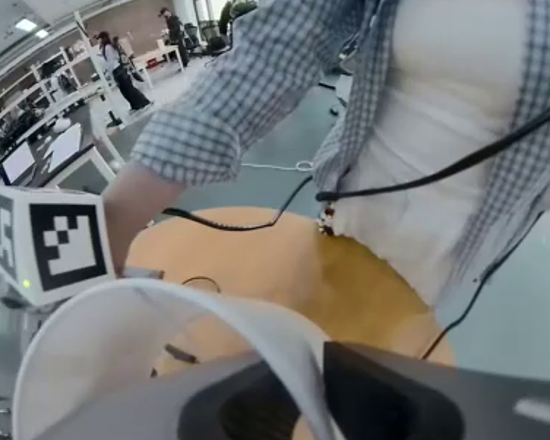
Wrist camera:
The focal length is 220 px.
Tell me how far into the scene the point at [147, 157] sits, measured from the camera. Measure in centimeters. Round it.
20 centimeters
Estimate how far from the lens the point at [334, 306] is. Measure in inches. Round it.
15 inches
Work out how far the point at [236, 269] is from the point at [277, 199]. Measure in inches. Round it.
41 inches
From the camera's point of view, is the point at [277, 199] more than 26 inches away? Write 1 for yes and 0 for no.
1
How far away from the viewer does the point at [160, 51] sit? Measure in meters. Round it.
3.55 meters
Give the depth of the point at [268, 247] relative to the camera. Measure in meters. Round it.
0.47 meters
